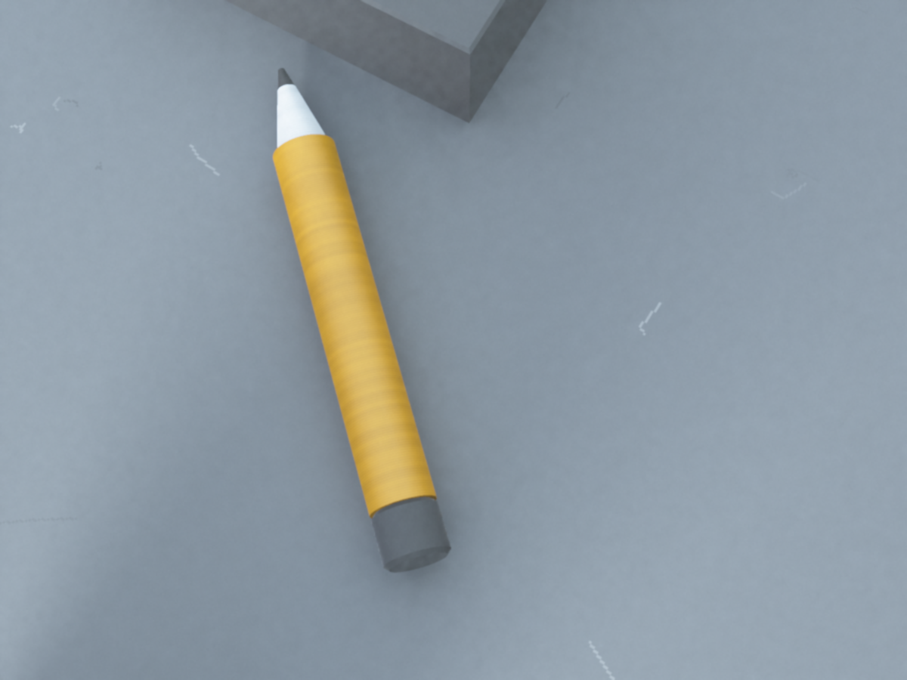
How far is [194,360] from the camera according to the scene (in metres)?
0.303

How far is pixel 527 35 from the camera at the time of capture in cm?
33.0

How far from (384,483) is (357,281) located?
4.4 cm

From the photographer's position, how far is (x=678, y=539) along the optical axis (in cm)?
28.9

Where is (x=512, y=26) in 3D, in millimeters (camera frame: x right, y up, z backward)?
(13, 70, -313)

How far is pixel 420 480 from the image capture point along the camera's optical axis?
0.281m

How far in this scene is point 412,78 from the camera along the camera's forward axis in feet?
1.038

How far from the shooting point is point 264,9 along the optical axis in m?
0.325

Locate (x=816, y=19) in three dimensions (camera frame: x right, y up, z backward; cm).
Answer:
(8.6, 7.6, -33.1)

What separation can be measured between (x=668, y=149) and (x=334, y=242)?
8.1 centimetres

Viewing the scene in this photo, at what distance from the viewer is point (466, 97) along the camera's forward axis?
0.311 meters

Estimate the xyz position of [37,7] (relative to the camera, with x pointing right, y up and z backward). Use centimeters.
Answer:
(-9.9, 7.9, -33.3)

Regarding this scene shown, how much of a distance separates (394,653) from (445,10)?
0.134 metres

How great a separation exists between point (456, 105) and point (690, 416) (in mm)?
87

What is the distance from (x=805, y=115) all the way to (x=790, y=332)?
0.054 metres

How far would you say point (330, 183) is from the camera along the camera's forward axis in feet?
0.991

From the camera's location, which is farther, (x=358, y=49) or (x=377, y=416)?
(x=358, y=49)

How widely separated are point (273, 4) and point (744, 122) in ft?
0.365

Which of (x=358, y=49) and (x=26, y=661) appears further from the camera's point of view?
(x=358, y=49)

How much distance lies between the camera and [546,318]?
1.003ft
